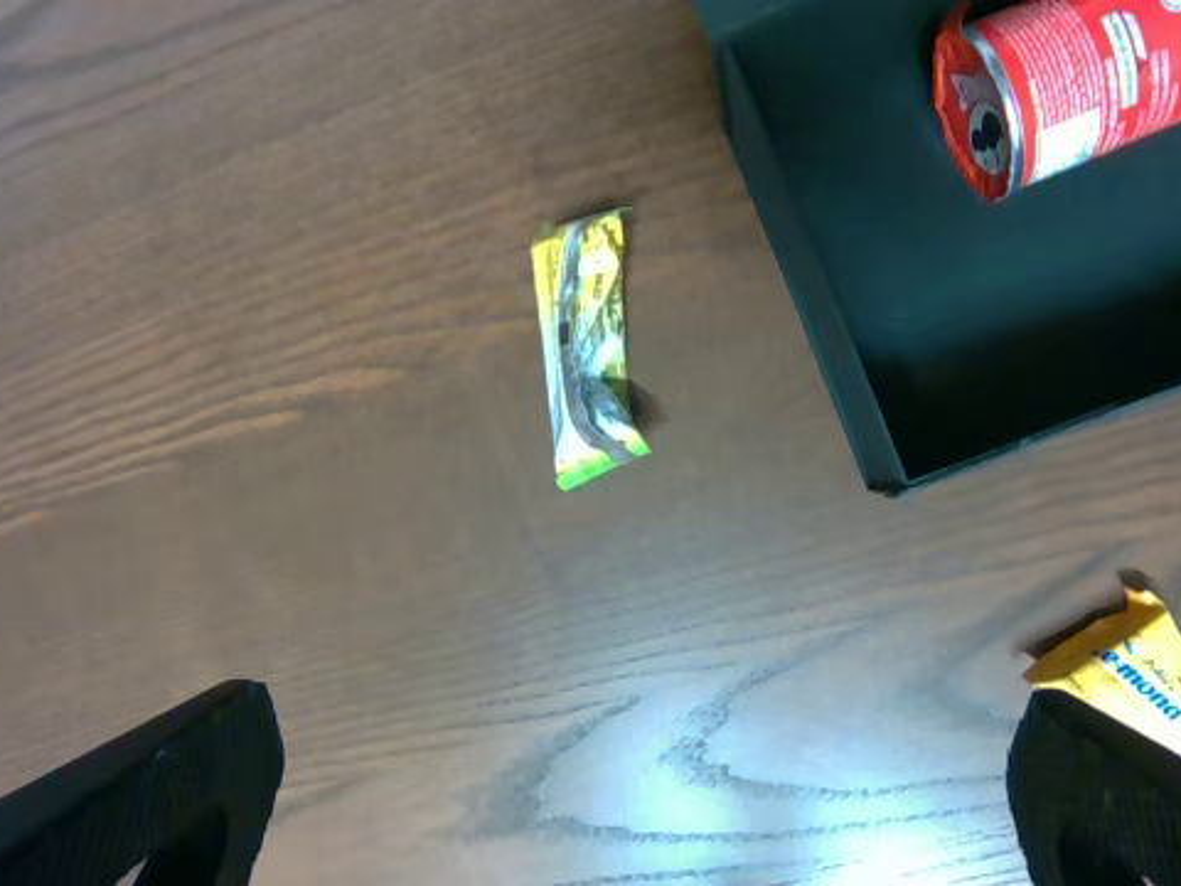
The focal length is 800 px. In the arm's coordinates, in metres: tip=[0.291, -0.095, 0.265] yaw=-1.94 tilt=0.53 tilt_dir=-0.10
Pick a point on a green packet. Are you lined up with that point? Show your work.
Green packet: pixel (579, 247)
Going straight down, the gripper lands at: (729, 552)
Offset right in the image ≈ -0.064 m
Offset up in the image ≈ 0.133 m
Image right, in the arm's axes = (cos(yaw), sin(yaw)) = (cos(-1.94), sin(-1.94)) = (-0.361, -0.933)
Image up, in the arm's axes = (-sin(yaw), cos(yaw)) = (0.933, -0.361)
Move = offset right × image right + offset up × image up = -0.064 × (-0.361, -0.933) + 0.133 × (0.933, -0.361) = (0.147, 0.012) m
New position = tip + move = (0.291, -0.095) + (0.147, 0.012) = (0.438, -0.083) m
Distance to move = √(0.147² + 0.012²) = 0.147 m
Lined up (within 0.02 m)? 0.147 ≥ 0.02, so no
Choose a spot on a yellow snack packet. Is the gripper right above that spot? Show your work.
Yellow snack packet: pixel (1120, 665)
Going straight down, the gripper lands at: (729, 552)
Offset right in the image ≈ 0.155 m
Offset up in the image ≈ -0.040 m
Image right, in the arm's axes = (cos(yaw), sin(yaw)) = (cos(-1.94), sin(-1.94)) = (-0.361, -0.933)
Image up, in the arm's axes = (-sin(yaw), cos(yaw)) = (0.933, -0.361)
Move = offset right × image right + offset up × image up = 0.155 × (-0.361, -0.933) + (-0.040) × (0.933, -0.361) = (-0.093, -0.130) m
New position = tip + move = (0.291, -0.095) + (-0.093, -0.130) = (0.198, -0.225) m
Distance to move = √((-0.093)² + (-0.130)²) = 0.160 m
Lined up (within 0.02 m)? 0.160 ≥ 0.02, so no
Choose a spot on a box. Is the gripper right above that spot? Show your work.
Box: pixel (1007, 316)
Going straight down, the gripper lands at: (729, 552)
Offset right in the image ≈ 0.120 m
Offset up in the image ≈ 0.104 m
Image right, in the arm's axes = (cos(yaw), sin(yaw)) = (cos(-1.94), sin(-1.94)) = (-0.361, -0.933)
Image up, in the arm's axes = (-sin(yaw), cos(yaw)) = (0.933, -0.361)
Move = offset right × image right + offset up × image up = 0.120 × (-0.361, -0.933) + 0.104 × (0.933, -0.361) = (0.054, -0.150) m
New position = tip + move = (0.291, -0.095) + (0.054, -0.150) = (0.345, -0.245) m
Distance to move = √(0.054² + (-0.150)²) = 0.159 m
Lined up (within 0.02 m)? 0.159 ≥ 0.02, so no
